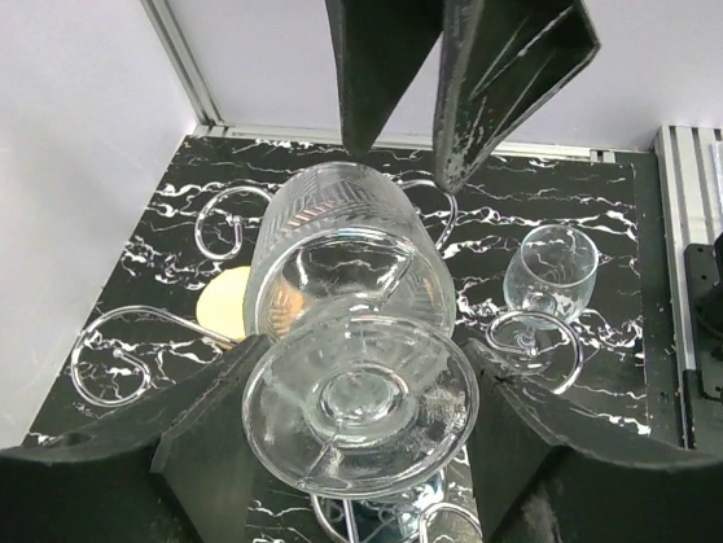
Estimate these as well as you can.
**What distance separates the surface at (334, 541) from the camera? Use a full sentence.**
The z-distance from the camera to the surface at (334, 541) is 504 mm.

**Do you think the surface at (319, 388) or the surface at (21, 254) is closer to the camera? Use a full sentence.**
Of the surface at (319, 388) and the surface at (21, 254), the lower depth value goes to the surface at (319, 388).

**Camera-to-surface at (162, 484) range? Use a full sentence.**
The depth at the surface at (162, 484) is 68 mm.

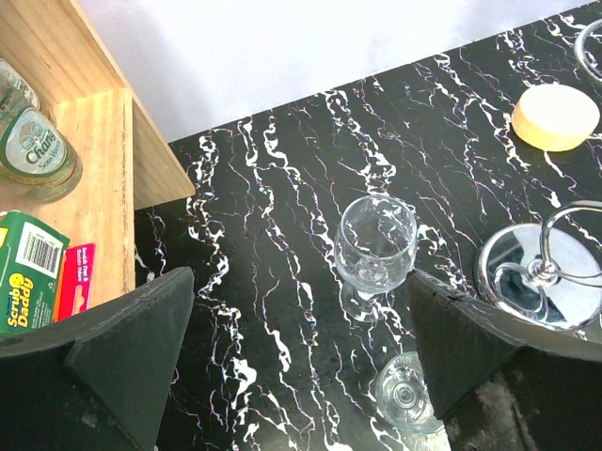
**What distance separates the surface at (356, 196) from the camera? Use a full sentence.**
The z-distance from the camera to the surface at (356, 196) is 552 mm.

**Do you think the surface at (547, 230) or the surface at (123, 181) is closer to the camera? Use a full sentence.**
Of the surface at (547, 230) and the surface at (123, 181), the lower depth value goes to the surface at (123, 181).

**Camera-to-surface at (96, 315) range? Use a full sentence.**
The depth at the surface at (96, 315) is 92 mm.

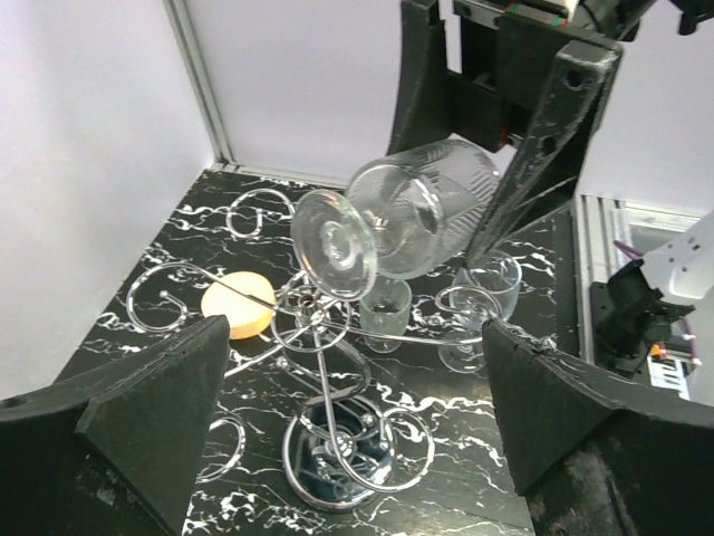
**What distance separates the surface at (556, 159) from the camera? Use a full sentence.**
The z-distance from the camera to the surface at (556, 159) is 232 mm.

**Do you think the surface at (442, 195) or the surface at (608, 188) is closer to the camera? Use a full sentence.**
Of the surface at (442, 195) and the surface at (608, 188), the lower depth value goes to the surface at (442, 195).

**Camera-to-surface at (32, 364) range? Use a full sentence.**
The depth at the surface at (32, 364) is 592 mm.

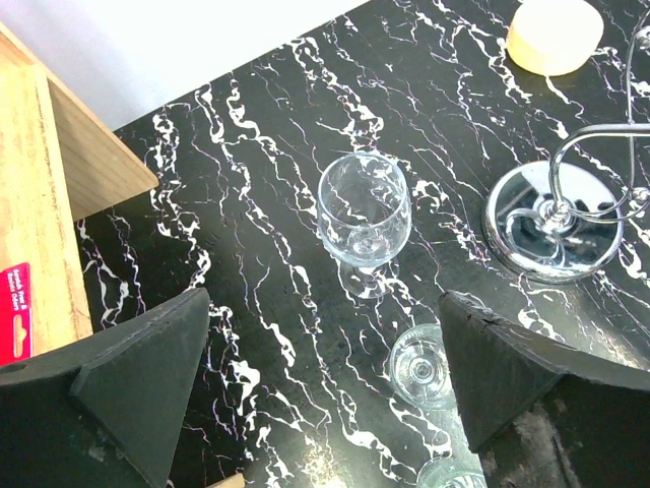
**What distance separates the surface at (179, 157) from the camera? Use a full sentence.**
The z-distance from the camera to the surface at (179, 157) is 554 mm.

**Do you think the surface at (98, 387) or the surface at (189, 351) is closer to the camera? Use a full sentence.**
Of the surface at (98, 387) and the surface at (189, 351), the lower depth value goes to the surface at (98, 387).

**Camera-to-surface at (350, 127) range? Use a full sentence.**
The depth at the surface at (350, 127) is 536 mm.

